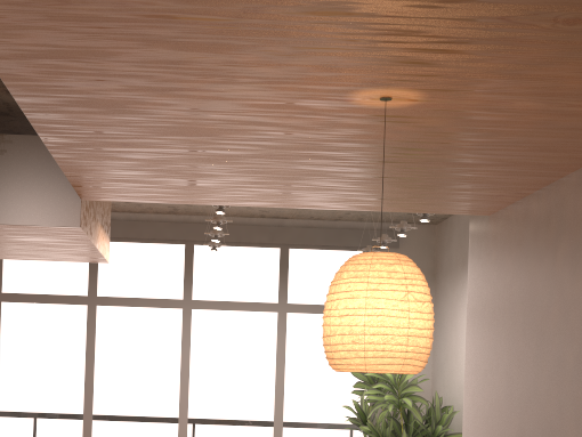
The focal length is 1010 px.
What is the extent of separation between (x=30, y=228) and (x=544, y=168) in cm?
321

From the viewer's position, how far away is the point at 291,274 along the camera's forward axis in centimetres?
1087

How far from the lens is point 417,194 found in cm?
591

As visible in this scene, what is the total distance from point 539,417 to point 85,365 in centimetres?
623

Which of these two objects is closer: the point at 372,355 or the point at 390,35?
the point at 390,35

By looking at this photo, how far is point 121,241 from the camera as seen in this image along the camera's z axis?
10.7 meters

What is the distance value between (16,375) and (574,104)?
7845 millimetres

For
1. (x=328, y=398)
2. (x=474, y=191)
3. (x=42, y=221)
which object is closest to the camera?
(x=474, y=191)

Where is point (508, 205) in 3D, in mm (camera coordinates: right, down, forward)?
(1287, -62, 6216)

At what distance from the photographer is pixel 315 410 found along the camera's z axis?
10670 mm

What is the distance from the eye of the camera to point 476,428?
651 cm

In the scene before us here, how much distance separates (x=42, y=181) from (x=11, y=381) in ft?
15.5

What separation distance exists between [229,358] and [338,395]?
4.02 feet

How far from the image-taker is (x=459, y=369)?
32.0 ft

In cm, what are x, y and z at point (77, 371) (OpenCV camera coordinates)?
(-227, 161, 1049)

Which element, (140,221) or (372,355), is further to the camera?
(140,221)

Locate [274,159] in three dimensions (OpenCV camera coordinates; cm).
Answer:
(-8, -28, 504)

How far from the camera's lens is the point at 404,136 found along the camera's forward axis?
4.52 meters

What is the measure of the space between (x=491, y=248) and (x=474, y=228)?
45 cm

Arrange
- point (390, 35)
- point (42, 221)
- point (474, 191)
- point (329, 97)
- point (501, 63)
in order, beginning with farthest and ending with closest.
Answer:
point (42, 221), point (474, 191), point (329, 97), point (501, 63), point (390, 35)

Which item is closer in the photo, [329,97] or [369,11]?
[369,11]

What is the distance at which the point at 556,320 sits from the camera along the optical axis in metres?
5.25

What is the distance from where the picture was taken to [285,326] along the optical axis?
10.8 m
